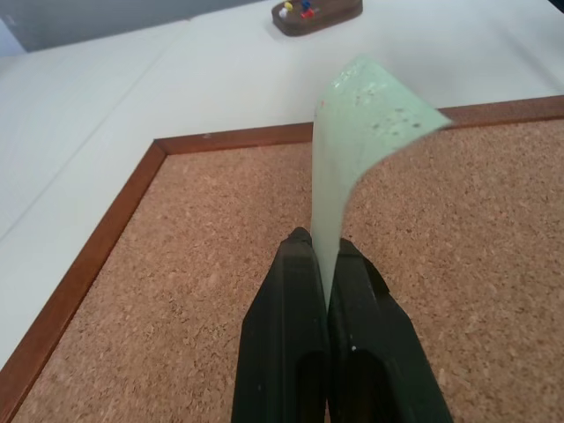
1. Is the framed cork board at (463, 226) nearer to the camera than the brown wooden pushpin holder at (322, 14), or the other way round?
the framed cork board
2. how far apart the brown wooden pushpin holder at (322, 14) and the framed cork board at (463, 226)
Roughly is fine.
0.29 m
